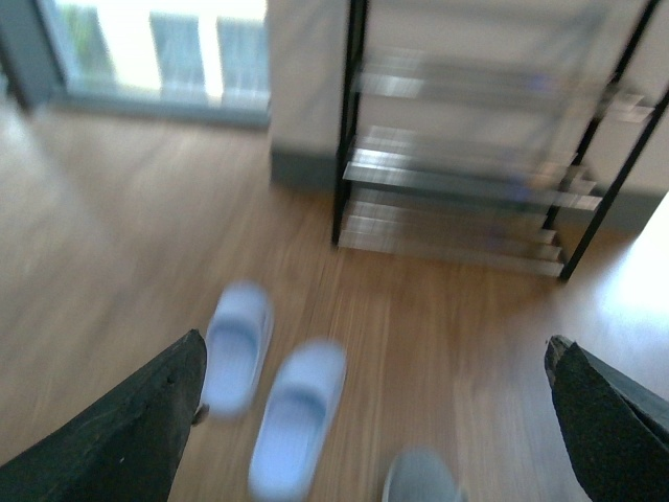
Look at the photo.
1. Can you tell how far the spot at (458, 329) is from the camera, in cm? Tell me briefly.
Maybe 73.8 centimeters.
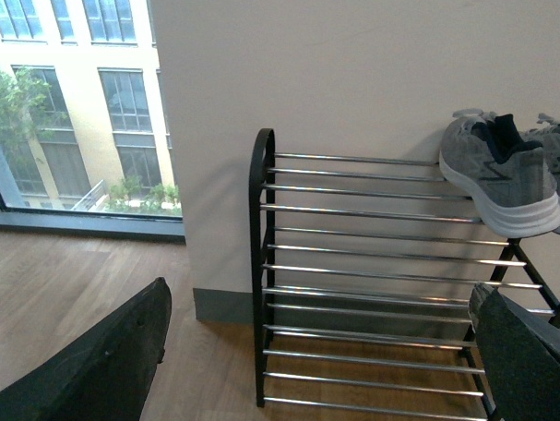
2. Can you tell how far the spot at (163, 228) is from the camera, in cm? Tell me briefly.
Maybe 121.6 centimeters.
